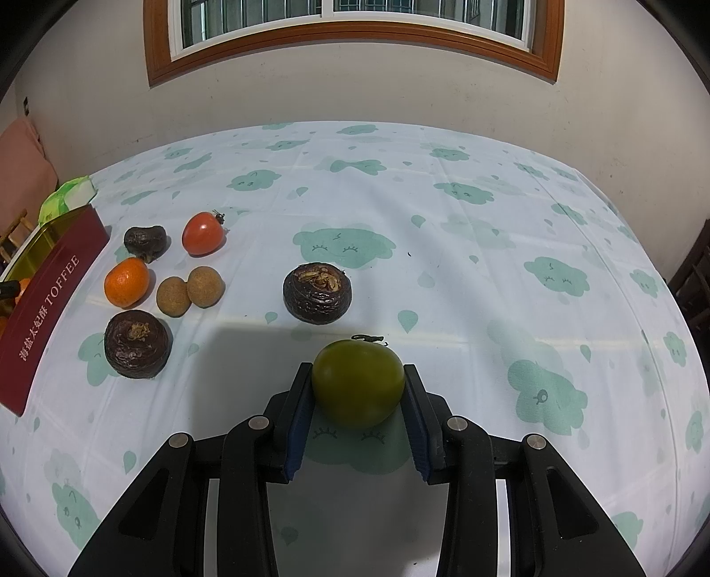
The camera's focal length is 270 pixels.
- camera proximity the red tomato near (x=203, y=235) vs the green tomato near (x=358, y=377): the green tomato
- grip width for the green tomato near (x=358, y=377): 36 mm
